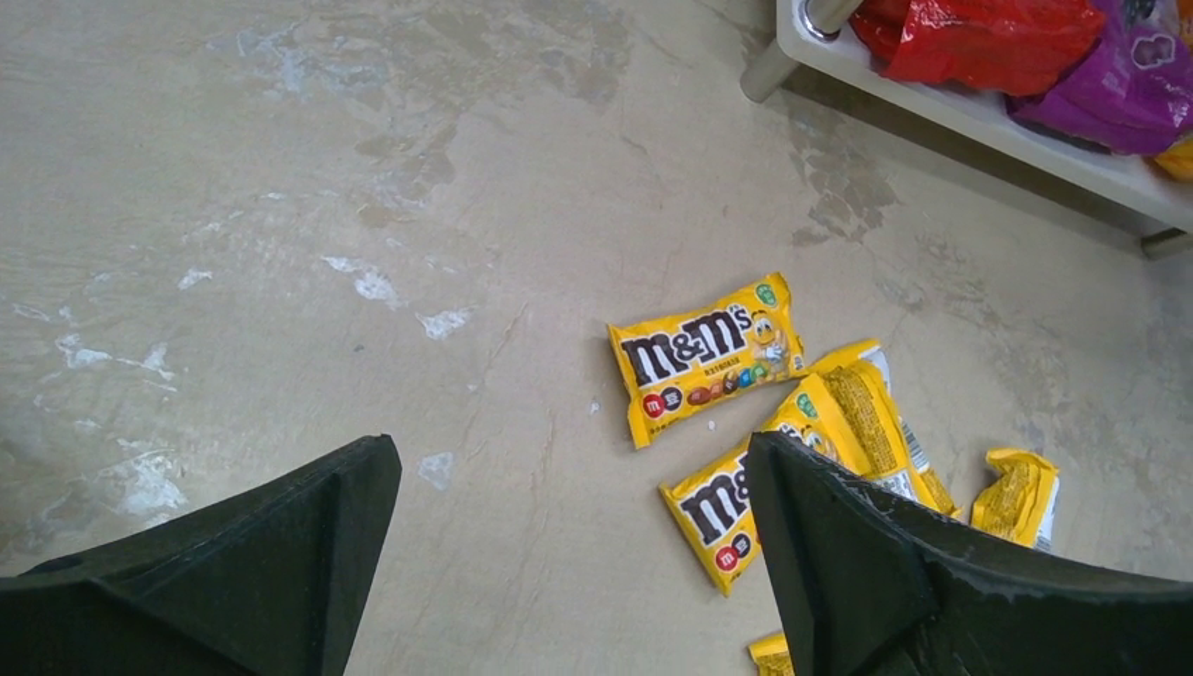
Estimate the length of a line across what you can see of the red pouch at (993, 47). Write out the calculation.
Real size ≈ 12.5 cm
Endpoints: (870, 47), (1089, 47)
Size in pixels = 1089 - 870 = 219 px
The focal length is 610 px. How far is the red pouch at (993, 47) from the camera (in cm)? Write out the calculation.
Distance = focal length × real size / size in pixels = 610 × 12.5 / 219 = 34.8 cm
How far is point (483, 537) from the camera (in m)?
0.279
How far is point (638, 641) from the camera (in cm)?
29.6
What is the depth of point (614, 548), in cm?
30.2
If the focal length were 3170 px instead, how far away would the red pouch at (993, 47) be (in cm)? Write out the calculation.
Distance = focal length × real size / size in pixels = 3170 × 12.5 / 219 = 180.9 cm
